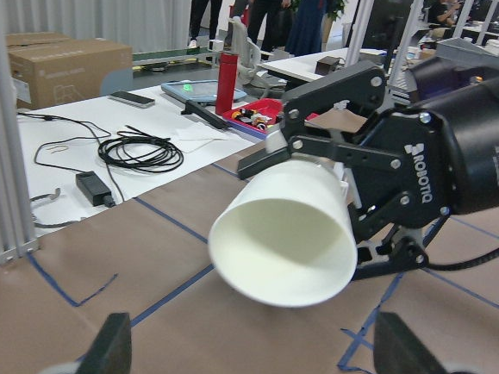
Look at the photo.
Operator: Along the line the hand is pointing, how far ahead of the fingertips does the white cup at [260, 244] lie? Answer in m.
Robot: around 0.117 m
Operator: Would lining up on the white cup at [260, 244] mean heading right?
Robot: yes
